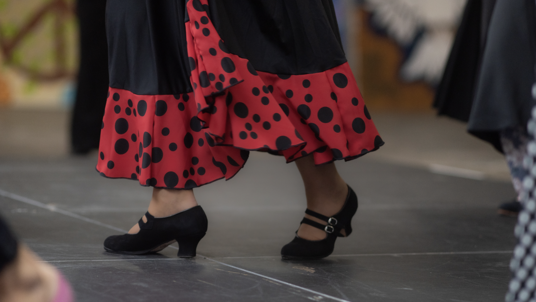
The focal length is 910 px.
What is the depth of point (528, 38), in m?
2.142
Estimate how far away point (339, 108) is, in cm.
197.3
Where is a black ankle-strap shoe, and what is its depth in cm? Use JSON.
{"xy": [163, 234], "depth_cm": 197.0}
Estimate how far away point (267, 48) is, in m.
1.957
